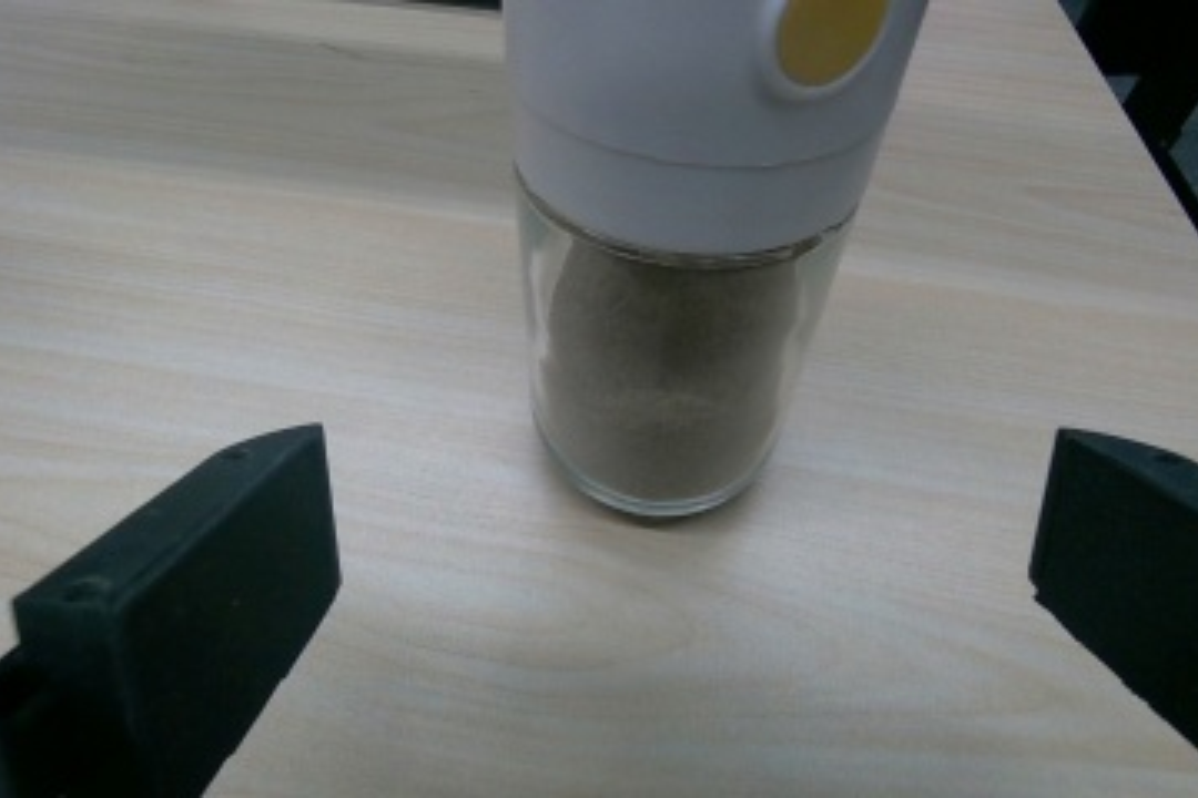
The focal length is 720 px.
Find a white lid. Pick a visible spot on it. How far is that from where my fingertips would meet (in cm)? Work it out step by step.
Where the fingertips would meet: pixel (670, 454), depth: about 11.2 cm
White lid: pixel (700, 111), depth: about 8.7 cm
Forward = object depth - fingertip depth = 8.7 - 11.2 = -2.5 cm
Right of the fingertips: about 0.2 cm
Down from the fingertips: about -4.3 cm
Total distance = sqrt(forward^2 + right^2 + down^2) = sqrt((-2.5)^2 + 0.2^2 + (-4.3)^2) = 5.0 cm
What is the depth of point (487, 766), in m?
0.132
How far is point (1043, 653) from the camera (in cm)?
15.0
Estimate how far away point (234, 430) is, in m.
0.179
